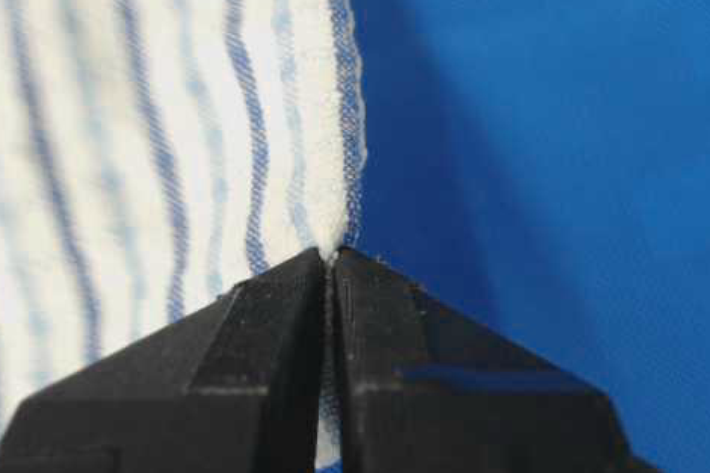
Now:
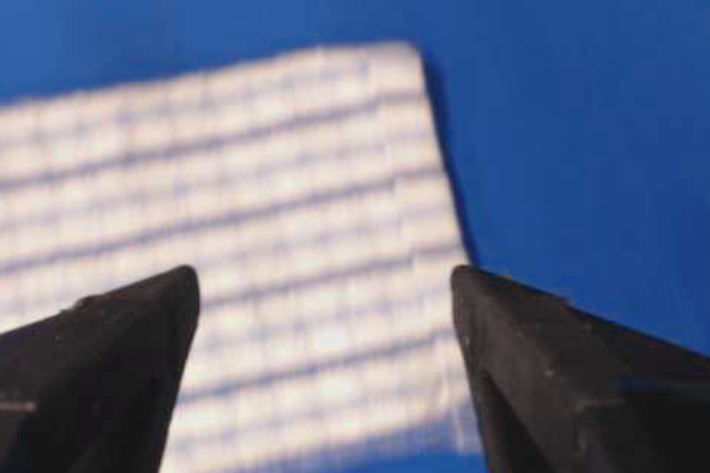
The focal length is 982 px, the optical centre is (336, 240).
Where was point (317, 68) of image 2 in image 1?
out of view
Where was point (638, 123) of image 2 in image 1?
out of view
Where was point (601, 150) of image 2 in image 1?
out of view
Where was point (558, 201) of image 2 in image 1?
out of view
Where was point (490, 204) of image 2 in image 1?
out of view
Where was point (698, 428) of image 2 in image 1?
on the gripper
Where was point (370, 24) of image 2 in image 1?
out of view
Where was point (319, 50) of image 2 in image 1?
out of view
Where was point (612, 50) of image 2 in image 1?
out of view
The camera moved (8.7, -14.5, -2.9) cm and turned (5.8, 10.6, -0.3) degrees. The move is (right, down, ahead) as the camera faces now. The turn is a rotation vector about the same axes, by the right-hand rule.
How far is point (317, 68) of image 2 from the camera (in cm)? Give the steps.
Match in image 1: out of view, so can't triangulate
Estimated depth ~ 32.0 cm
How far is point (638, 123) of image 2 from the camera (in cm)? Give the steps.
Match in image 1: out of view, so can't triangulate
Estimated depth ~ 32.5 cm
